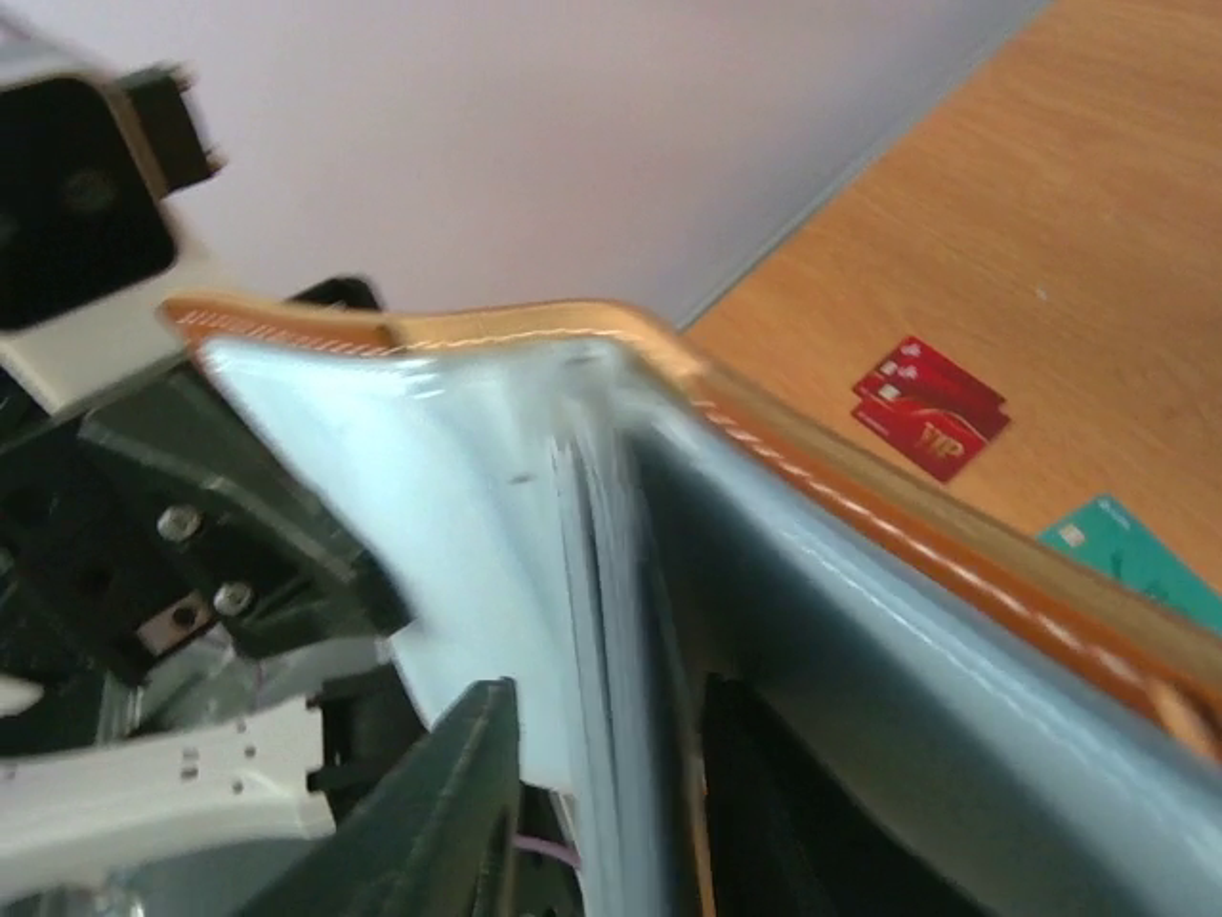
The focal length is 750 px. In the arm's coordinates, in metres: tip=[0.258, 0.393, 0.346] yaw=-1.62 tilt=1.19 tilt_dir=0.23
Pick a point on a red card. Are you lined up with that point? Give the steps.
Red card: at (936, 438)
Spot straight below the gripper: below the picture
Error right in the picture ≈ 0.018 m
Error up in the picture ≈ 0.251 m
Picture right, in the arm's axes = (cos(yaw), sin(yaw)) = (cos(-1.62), sin(-1.62)) = (-0.049, -0.999)
Picture up, in the arm's axes = (-sin(yaw), cos(yaw)) = (0.999, -0.049)
Move = error right × picture right + error up × picture up = 0.018 × (-0.049, -0.999) + 0.251 × (0.999, -0.049) = (0.250, -0.030) m
Goal = tip + move = (0.258, 0.393) + (0.250, -0.030) = (0.508, 0.363) m
Length of the move = √(0.250² + (-0.030)²) = 0.252 m
Lined up (within 0.02 m)? 0.252 ≥ 0.02, so no
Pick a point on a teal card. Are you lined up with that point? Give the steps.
Teal card: at (1100, 535)
Spot straight below the gripper: below the picture
Error right in the picture ≈ 0.077 m
Error up in the picture ≈ 0.164 m
Picture right, in the arm's axes = (cos(yaw), sin(yaw)) = (cos(-1.62), sin(-1.62)) = (-0.049, -0.999)
Picture up, in the arm's axes = (-sin(yaw), cos(yaw)) = (0.999, -0.049)
Move = error right × picture right + error up × picture up = 0.077 × (-0.049, -0.999) + 0.164 × (0.999, -0.049) = (0.160, -0.085) m
Goal = tip + move = (0.258, 0.393) + (0.160, -0.085) = (0.418, 0.308) m
Length of the move = √(0.160² + (-0.085)²) = 0.181 m
Lined up (within 0.02 m)? 0.181 ≥ 0.02, so no
